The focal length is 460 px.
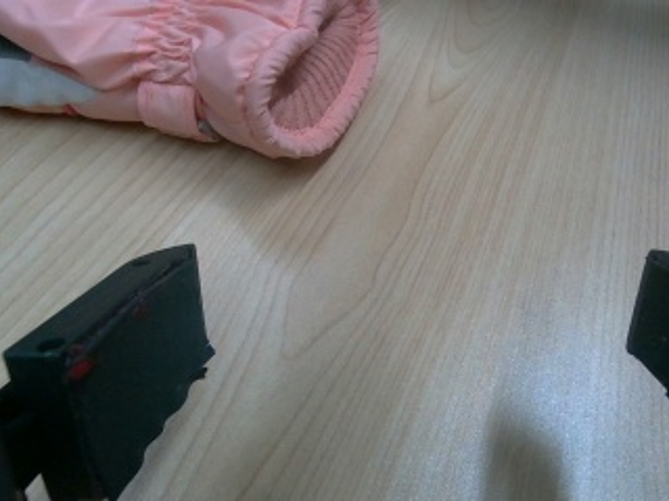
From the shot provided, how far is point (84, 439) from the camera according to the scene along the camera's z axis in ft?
0.20

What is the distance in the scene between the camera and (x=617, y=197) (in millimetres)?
158

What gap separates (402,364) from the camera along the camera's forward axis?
12.1cm

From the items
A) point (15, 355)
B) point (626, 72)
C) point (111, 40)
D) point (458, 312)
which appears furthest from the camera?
point (626, 72)

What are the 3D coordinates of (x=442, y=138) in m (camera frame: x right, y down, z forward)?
(0.043, -0.045, 0.178)

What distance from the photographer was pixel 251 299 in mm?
135

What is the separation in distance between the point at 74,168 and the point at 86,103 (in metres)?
0.02

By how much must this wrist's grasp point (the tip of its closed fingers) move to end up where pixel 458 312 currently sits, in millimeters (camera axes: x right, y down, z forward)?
(17, 11, 18)

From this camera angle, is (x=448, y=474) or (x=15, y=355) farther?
(x=448, y=474)

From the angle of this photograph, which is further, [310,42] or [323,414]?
[310,42]

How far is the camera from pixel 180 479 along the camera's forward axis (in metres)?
0.11

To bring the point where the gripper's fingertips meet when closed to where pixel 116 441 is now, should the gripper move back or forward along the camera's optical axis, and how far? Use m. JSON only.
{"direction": "back", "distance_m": 0.045}

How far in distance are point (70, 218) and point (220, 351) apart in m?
0.07

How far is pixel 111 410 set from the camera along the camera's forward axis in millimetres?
66

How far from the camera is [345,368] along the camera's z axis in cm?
12.2

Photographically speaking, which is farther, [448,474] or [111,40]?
[111,40]

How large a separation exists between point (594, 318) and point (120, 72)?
17.3 centimetres

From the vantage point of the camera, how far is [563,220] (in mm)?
151

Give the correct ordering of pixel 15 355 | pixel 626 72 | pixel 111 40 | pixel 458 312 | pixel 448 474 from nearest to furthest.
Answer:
pixel 15 355, pixel 448 474, pixel 458 312, pixel 111 40, pixel 626 72

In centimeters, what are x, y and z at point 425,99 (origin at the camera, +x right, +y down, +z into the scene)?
(4.0, -6.6, 19.4)

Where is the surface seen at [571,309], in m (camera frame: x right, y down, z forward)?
(0.071, 0.018, 0.130)

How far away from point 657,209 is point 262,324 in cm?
14.3

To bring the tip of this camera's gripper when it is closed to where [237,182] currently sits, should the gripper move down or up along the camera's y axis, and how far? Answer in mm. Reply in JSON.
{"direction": "up", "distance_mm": 32}

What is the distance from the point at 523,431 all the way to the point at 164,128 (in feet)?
0.50

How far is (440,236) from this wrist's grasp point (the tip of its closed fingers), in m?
0.04

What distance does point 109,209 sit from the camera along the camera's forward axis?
0.16 metres

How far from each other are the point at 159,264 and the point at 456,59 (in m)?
0.18
